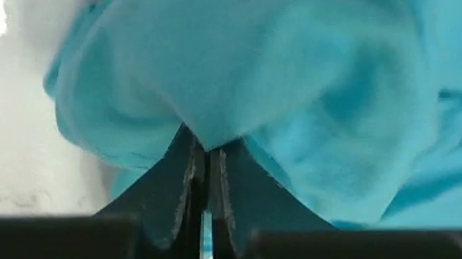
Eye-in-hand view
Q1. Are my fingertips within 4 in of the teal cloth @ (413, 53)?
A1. yes

